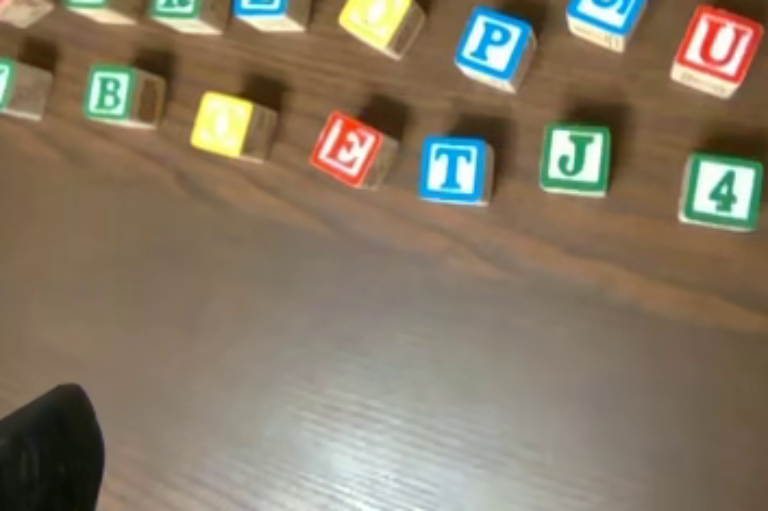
The estimated width of the red-lettered cube at (723, 40) is 0.031 metres.
The estimated depth of the red-lettered cube at (723, 40) from the camera is 0.313 metres.
